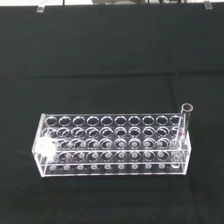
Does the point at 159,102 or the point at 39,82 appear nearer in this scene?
the point at 159,102

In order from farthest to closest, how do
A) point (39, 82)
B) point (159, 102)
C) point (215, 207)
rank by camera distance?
point (39, 82)
point (159, 102)
point (215, 207)

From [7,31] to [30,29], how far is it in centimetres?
6.0

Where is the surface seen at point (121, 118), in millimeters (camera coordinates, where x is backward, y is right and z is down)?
(-563, 16, 11)

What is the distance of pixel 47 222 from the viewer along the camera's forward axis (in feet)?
1.666

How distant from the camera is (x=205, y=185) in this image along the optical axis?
0.537m

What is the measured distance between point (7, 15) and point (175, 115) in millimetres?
629

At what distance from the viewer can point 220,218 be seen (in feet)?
1.627

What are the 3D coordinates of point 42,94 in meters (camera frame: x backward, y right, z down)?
(-0.710, -0.150, -0.039)

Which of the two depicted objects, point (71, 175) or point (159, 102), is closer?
point (71, 175)

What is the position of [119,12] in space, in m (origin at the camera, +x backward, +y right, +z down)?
(-0.944, 0.022, -0.294)

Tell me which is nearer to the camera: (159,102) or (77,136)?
(77,136)

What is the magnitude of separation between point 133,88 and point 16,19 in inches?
17.30

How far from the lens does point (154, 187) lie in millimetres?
538

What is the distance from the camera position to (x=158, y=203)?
0.518 meters

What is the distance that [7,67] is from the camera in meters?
0.778

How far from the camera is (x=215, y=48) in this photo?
805 millimetres

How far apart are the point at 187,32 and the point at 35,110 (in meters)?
0.463

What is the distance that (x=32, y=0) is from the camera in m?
2.467

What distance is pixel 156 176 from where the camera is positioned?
1.814 ft

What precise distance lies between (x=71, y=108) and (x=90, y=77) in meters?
0.105

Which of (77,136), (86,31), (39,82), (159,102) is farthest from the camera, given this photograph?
(86,31)

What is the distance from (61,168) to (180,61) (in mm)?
397
